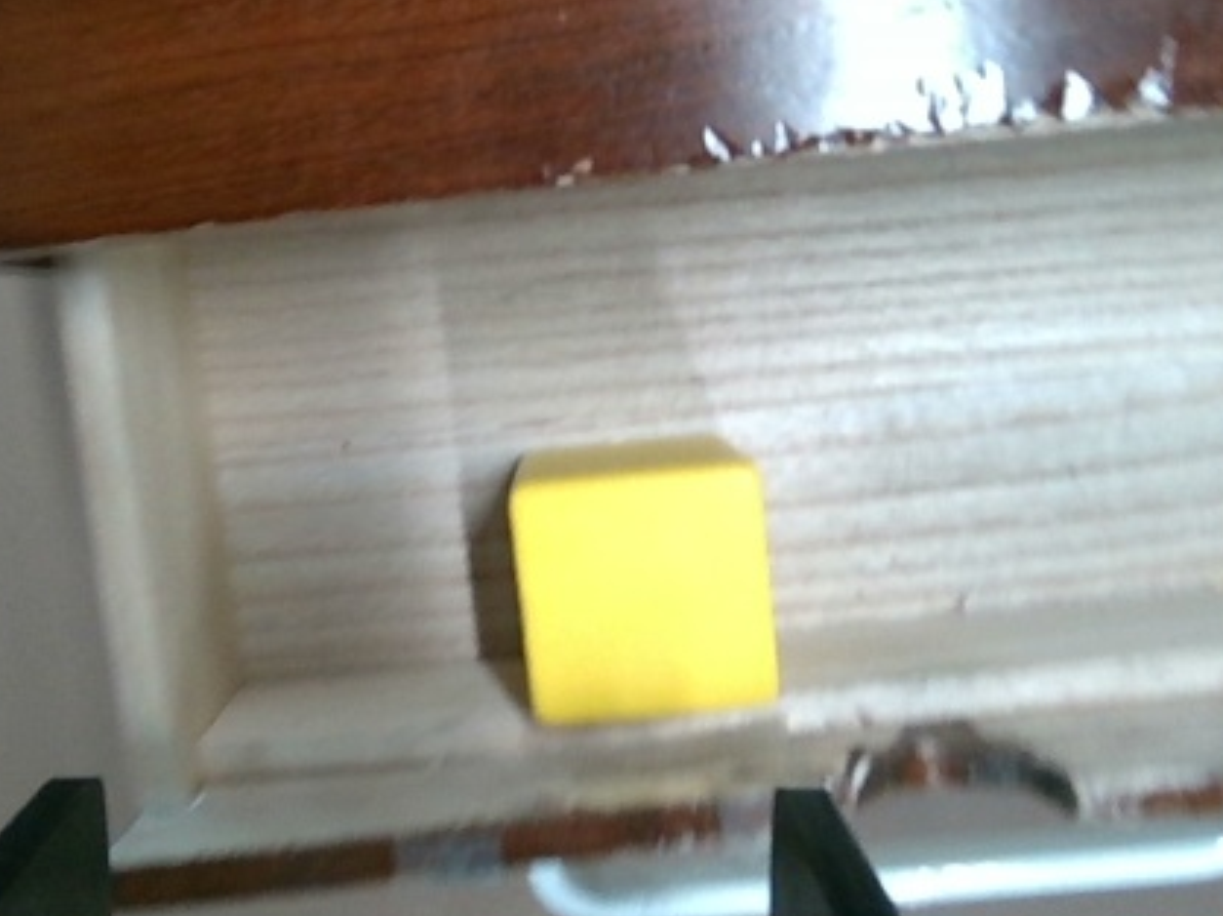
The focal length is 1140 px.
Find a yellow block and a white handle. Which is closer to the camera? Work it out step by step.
Yellow block: at (639, 537), depth: about 22.3 cm
White handle: at (697, 888), depth: about 26.1 cm
Depths: 22.3 < 26.1
Answer: yellow block
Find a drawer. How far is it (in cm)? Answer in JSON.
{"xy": [1086, 399], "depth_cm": 26.8}
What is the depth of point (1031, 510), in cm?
27.1
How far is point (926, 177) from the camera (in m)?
0.264
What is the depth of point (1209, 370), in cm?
26.7
